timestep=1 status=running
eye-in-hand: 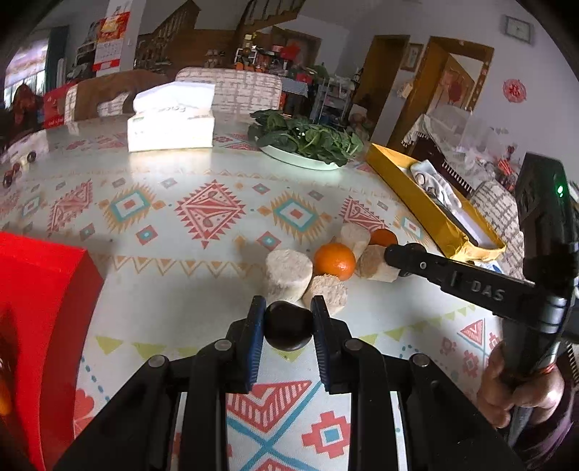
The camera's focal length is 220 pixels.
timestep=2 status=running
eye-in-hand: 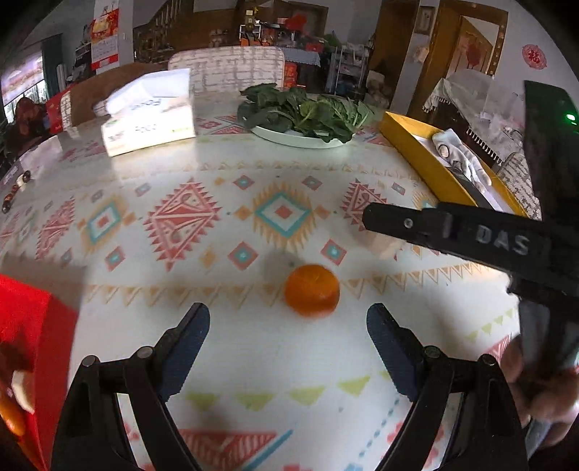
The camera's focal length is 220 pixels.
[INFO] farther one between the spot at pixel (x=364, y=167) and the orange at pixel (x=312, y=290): The spot at pixel (x=364, y=167).
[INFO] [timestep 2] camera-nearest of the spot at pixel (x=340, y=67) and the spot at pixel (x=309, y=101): The spot at pixel (x=309, y=101).
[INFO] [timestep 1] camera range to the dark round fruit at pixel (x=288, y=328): 10.3 cm.
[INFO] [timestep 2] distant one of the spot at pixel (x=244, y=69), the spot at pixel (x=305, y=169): The spot at pixel (x=244, y=69).
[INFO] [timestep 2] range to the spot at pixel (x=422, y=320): 14.3 cm.
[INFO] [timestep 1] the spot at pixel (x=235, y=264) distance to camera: 17.3 cm.
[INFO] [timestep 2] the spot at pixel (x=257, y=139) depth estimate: 27.7 cm.
